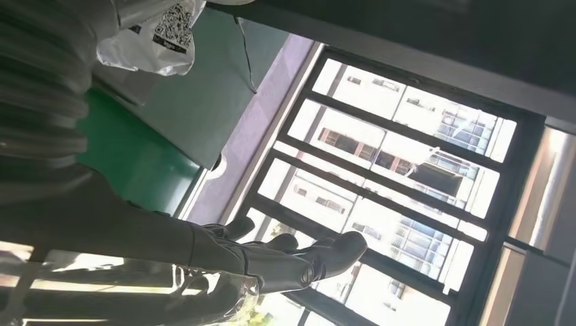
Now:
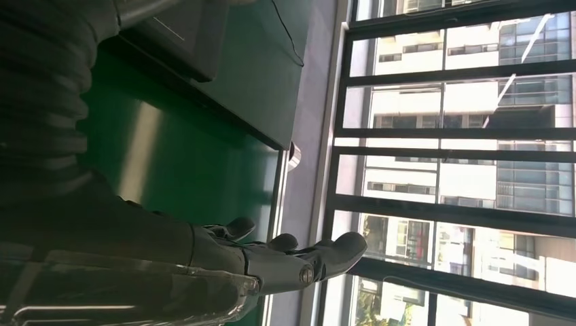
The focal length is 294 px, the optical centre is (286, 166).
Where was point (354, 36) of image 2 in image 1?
[330, 54]
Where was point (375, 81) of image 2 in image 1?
[332, 103]
